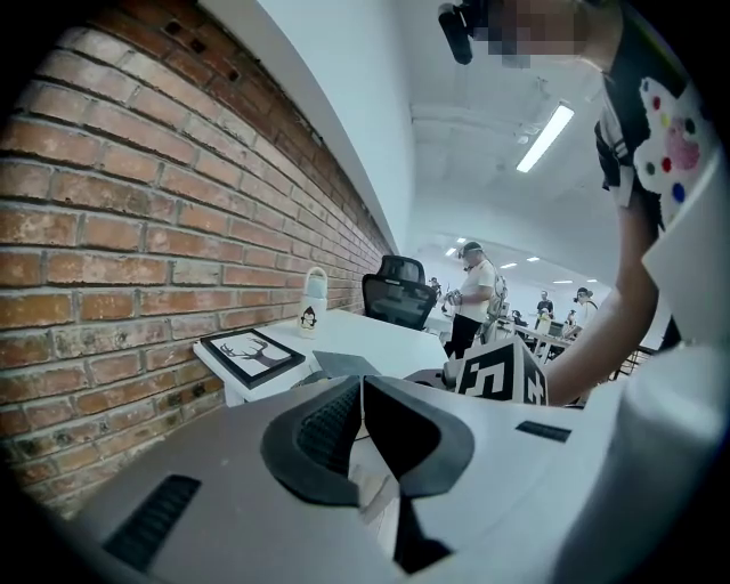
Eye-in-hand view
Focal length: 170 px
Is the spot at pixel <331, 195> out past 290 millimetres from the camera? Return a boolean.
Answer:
true
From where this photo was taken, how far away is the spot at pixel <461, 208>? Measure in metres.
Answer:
~2.600 metres
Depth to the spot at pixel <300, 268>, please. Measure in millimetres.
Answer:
~640 millimetres
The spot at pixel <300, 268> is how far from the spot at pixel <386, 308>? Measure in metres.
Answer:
~0.685 metres
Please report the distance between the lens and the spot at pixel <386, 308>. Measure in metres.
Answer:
~1.152 metres
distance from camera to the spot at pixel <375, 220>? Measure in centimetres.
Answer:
~126.9 centimetres
